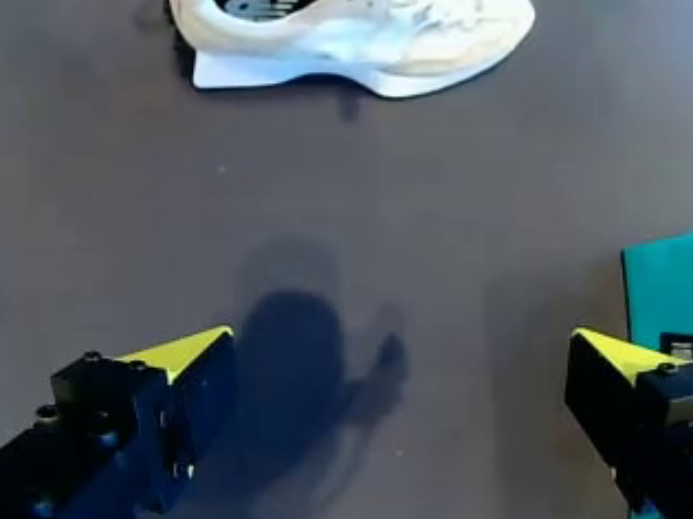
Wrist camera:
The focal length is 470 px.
**How far into the scene is the spot at pixel x=544, y=93, counting from the camera?**
36.8 cm

**How much is the distance from the spot at pixel x=485, y=493 to the spot at pixel x=689, y=185?**
36.7 cm

**Does the gap between the lens and the spot at pixel x=460, y=229 exceed 30 cm? Write 1 for yes and 0 for no.**
1

